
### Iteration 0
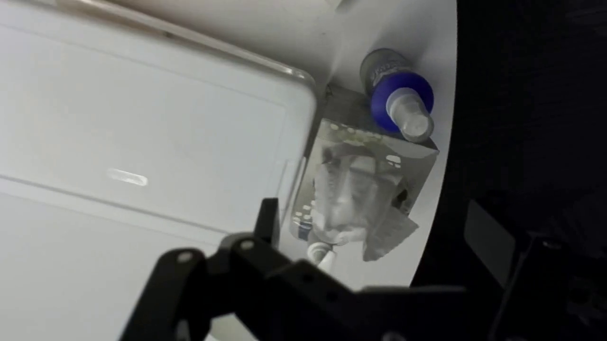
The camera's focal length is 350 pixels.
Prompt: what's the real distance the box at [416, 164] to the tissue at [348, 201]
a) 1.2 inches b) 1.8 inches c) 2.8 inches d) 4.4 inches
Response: c) 2.8 inches

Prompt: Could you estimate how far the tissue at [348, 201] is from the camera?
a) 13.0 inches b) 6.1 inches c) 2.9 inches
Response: a) 13.0 inches

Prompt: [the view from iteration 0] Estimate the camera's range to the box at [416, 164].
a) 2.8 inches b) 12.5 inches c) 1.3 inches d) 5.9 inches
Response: b) 12.5 inches


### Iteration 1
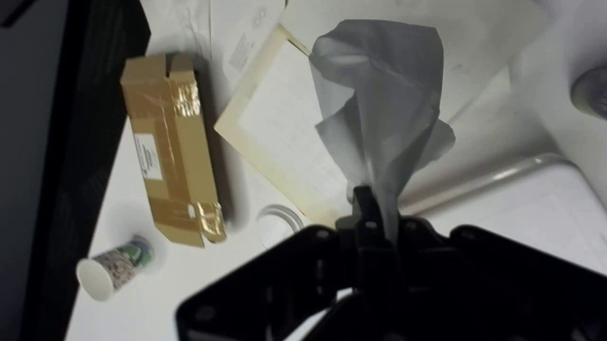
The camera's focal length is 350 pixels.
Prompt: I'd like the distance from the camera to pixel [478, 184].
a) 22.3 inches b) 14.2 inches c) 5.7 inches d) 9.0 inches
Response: b) 14.2 inches


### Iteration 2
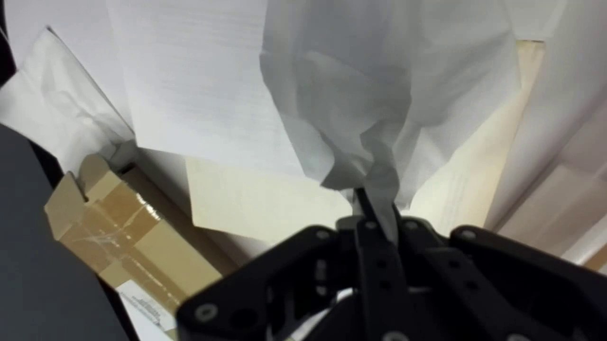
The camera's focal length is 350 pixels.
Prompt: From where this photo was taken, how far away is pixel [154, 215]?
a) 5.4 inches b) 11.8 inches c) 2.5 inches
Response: b) 11.8 inches

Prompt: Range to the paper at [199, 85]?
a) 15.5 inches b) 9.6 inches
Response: b) 9.6 inches

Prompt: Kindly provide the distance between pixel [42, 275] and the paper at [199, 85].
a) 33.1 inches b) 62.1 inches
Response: b) 62.1 inches

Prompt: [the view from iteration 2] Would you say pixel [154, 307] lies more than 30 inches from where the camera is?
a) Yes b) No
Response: b) No

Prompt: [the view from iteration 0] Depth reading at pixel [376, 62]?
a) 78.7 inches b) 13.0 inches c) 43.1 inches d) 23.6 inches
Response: b) 13.0 inches

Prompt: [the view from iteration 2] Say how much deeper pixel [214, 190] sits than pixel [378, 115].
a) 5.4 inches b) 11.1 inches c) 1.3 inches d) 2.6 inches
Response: a) 5.4 inches

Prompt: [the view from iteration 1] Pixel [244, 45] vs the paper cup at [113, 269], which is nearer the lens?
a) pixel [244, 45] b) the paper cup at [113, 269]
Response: a) pixel [244, 45]

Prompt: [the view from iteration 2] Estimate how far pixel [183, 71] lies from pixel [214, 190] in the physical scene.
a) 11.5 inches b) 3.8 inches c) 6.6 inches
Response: b) 3.8 inches

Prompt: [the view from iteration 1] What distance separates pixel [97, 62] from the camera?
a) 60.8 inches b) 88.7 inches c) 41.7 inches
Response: a) 60.8 inches

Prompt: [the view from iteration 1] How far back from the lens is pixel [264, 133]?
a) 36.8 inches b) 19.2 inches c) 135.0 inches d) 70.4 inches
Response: b) 19.2 inches

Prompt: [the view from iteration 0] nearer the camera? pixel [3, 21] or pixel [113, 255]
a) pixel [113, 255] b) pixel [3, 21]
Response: b) pixel [3, 21]

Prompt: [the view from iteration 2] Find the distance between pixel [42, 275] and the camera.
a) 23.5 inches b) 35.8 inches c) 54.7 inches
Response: c) 54.7 inches

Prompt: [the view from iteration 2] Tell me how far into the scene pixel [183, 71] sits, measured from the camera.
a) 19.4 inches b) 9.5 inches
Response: b) 9.5 inches

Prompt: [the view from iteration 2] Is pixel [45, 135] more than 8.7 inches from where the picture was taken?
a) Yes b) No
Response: a) Yes

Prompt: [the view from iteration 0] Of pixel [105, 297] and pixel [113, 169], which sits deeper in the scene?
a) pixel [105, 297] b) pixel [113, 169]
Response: a) pixel [105, 297]

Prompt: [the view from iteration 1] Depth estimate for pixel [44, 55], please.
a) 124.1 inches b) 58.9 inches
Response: b) 58.9 inches

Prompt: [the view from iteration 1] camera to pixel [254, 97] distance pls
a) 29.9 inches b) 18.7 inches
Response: b) 18.7 inches

